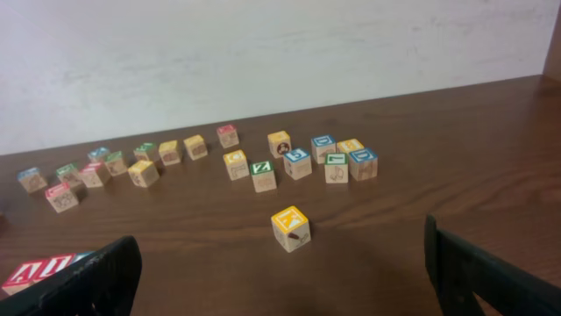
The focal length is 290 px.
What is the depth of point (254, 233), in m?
0.33
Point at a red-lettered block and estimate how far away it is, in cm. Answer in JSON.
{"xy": [20, 280], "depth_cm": 28.3}
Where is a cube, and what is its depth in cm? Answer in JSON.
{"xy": [296, 157], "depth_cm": 40.0}
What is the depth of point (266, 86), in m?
0.58
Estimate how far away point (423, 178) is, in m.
0.37
